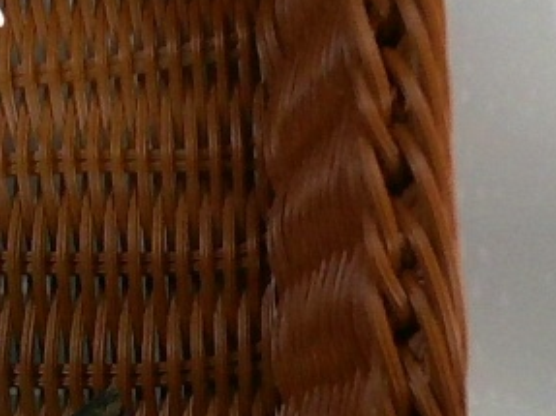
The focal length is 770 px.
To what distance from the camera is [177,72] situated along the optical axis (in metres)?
0.187

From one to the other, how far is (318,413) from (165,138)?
0.074 meters

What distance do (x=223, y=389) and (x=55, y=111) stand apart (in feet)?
0.249

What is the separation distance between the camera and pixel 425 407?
0.109m

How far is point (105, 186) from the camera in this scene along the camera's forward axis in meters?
0.186

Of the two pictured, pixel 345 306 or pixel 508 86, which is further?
pixel 508 86

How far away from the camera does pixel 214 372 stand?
172 mm

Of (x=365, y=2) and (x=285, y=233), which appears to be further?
(x=285, y=233)

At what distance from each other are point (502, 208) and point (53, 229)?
0.345 ft

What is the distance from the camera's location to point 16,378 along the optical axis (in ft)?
0.586

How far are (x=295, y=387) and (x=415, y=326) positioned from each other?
0.054 meters

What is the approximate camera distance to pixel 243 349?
17.1 cm

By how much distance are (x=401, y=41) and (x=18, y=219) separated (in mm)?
104

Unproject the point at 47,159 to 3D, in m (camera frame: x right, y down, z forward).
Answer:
(-0.052, -0.011, 0.186)

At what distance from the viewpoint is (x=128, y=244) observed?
181 mm

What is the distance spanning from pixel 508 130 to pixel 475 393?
0.213 feet

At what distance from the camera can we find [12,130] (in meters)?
0.189

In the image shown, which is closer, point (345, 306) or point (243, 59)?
point (345, 306)

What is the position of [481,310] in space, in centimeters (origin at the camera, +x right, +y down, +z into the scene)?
(4.8, 2.4, 17.8)

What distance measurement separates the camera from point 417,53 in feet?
0.389

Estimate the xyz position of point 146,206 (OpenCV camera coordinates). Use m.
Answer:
(-0.029, 0.000, 0.182)
